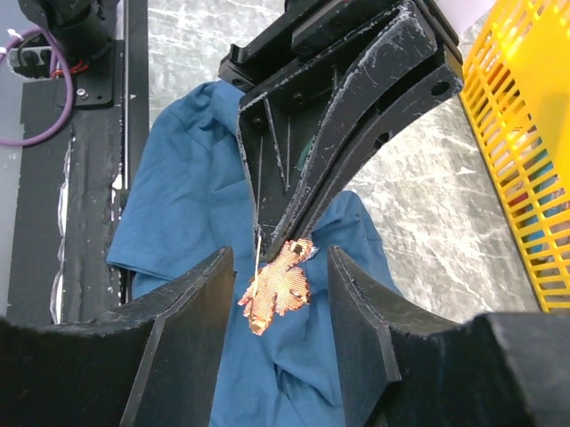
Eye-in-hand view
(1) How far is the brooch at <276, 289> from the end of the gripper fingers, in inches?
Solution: 0.6 inches
